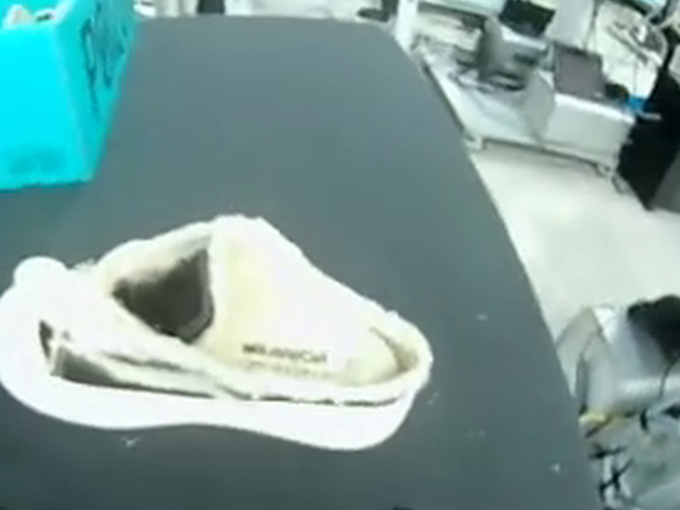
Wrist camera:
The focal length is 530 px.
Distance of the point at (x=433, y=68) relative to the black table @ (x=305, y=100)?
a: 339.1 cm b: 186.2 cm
b

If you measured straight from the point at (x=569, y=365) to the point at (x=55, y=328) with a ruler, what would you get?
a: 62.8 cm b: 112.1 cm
b

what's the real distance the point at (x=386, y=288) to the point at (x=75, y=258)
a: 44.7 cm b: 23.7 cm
b

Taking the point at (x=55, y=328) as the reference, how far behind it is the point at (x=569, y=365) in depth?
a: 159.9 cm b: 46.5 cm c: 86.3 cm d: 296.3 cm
c

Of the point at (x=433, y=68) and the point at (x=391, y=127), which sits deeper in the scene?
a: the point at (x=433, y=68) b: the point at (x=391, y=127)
a

